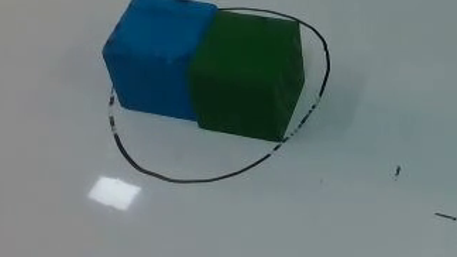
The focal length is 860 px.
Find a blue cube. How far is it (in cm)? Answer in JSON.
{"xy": [154, 40], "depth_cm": 45.9}
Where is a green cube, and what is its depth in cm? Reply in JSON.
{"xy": [246, 69], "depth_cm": 44.4}
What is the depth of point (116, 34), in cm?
46.5
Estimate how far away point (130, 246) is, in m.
0.430
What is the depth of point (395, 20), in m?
0.541
